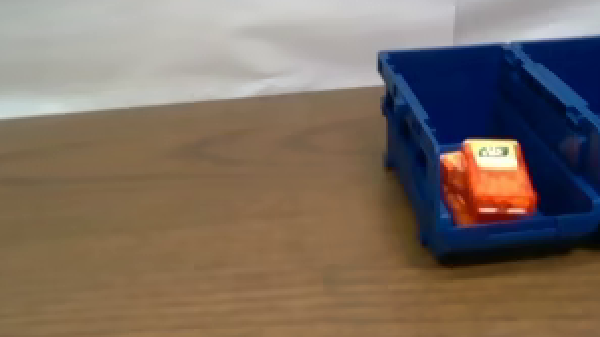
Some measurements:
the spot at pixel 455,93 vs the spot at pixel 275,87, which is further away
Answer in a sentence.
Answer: The spot at pixel 275,87 is further away.
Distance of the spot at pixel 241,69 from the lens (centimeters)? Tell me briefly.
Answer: Looks like 60.9 cm.
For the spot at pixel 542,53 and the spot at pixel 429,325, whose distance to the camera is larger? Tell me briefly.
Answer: The spot at pixel 542,53, I'd say.
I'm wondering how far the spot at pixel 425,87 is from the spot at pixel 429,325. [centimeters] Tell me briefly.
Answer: Looks like 20.2 cm.
